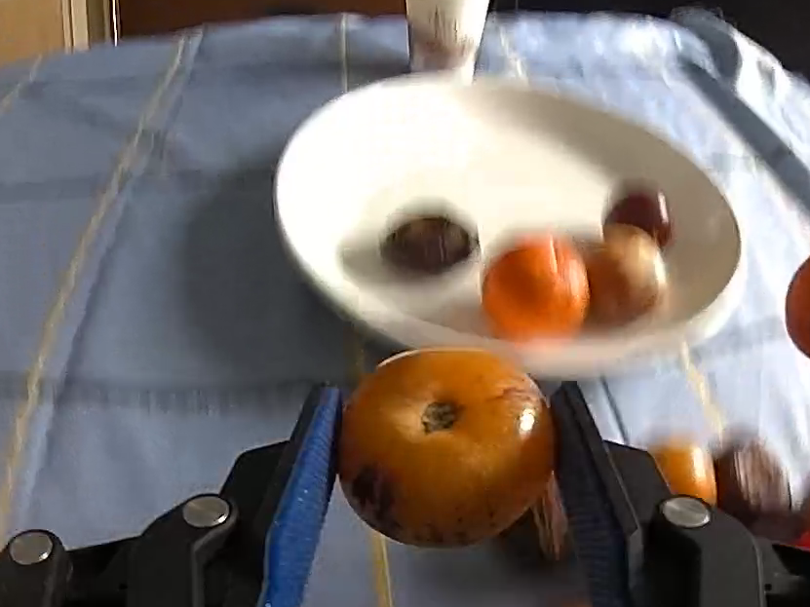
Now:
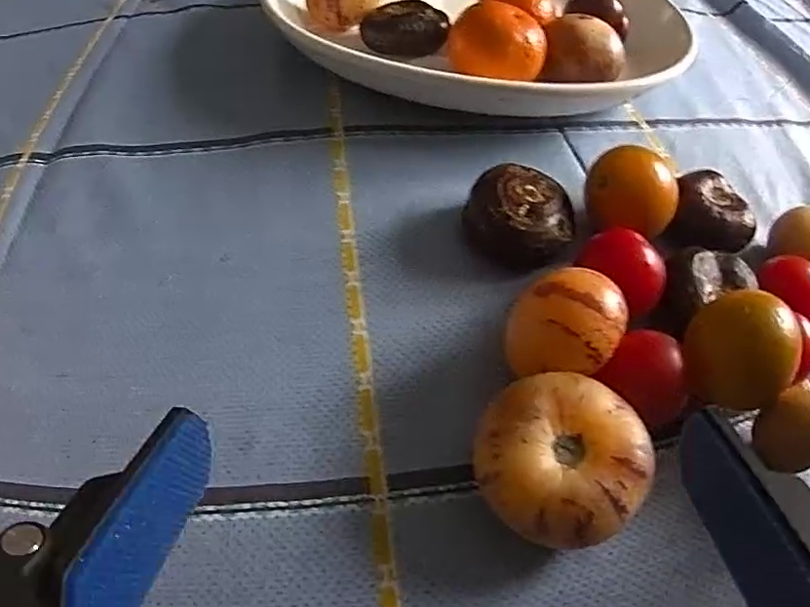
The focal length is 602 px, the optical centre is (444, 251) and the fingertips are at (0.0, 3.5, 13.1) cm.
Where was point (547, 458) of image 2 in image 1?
out of view
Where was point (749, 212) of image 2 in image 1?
[785, 477]
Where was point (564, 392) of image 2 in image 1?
out of view
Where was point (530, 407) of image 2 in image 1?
out of view
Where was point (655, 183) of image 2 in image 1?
[692, 476]
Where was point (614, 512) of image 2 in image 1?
out of view
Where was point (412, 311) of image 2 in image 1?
out of view
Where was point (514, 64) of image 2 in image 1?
[554, 320]
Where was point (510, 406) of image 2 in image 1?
out of view
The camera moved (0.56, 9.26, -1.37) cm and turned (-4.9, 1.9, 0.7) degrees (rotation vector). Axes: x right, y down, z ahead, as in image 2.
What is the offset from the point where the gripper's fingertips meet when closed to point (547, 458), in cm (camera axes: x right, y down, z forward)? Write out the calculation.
Same point in image 1: out of view, so can't triangulate
Depth ~ 13.8 cm
Right of the camera ~ 2.5 cm
Down from the camera ~ 5.0 cm
From the fingertips = (right, down, depth) - fingertips = (2.5, 5.0, 13.8) - (0.0, 3.5, 13.1) = (2.5, 1.5, 0.7) cm
Between the fingers? maybe
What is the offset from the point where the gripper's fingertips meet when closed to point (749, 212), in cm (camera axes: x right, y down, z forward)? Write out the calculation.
Same point in image 1: (785, 477)
Lens distortion: too large to triangulate
Depth ~ 23.3 cm
Right of the camera ~ 13.0 cm
Down from the camera ~ -1.7 cm
From the fingertips = (right, down, depth) - fingertips = (13.0, -1.7, 23.3) - (0.0, 3.5, 13.1) = (13.0, -5.2, 10.2) cm
Between the fingers? no
